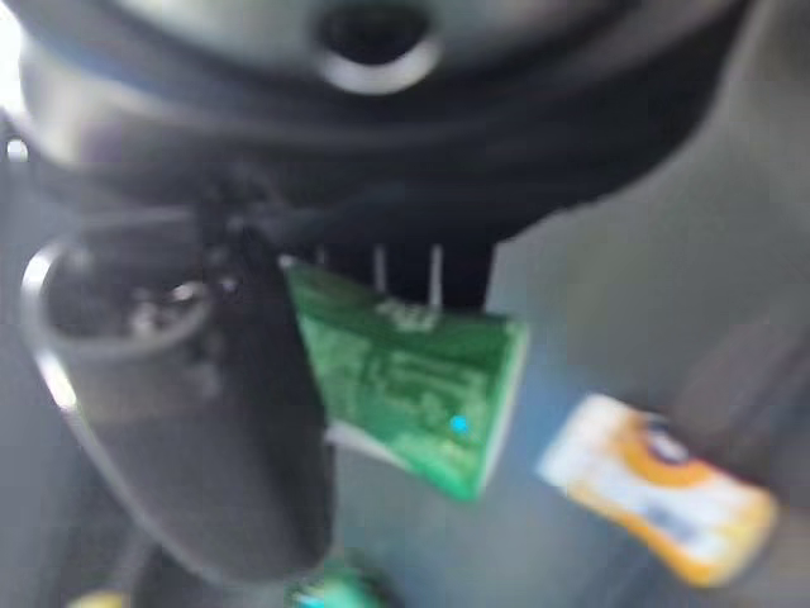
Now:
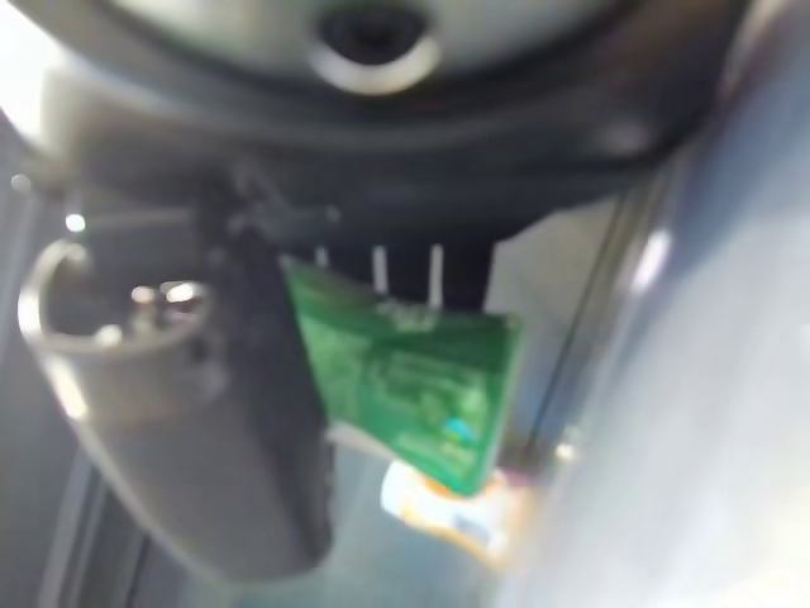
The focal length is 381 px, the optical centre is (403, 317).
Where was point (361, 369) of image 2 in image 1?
moved
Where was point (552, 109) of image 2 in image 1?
on the gripper
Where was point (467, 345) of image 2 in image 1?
moved
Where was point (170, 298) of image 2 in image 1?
moved
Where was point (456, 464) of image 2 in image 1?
moved
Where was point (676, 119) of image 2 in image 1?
on the gripper
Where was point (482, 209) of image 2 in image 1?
on the gripper
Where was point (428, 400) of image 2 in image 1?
moved
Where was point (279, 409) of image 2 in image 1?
on the gripper
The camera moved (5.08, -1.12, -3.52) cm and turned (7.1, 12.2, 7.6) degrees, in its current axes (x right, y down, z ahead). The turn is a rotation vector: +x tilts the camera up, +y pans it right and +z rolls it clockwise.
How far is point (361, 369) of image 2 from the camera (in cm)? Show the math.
Same point in image 1: it moved, so can't triangulate
Estimated depth ≈ 8.9 cm
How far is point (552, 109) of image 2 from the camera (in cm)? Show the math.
Same point in image 1: it moves with the camera, so can't triangulate
Estimated depth ≈ 4.6 cm
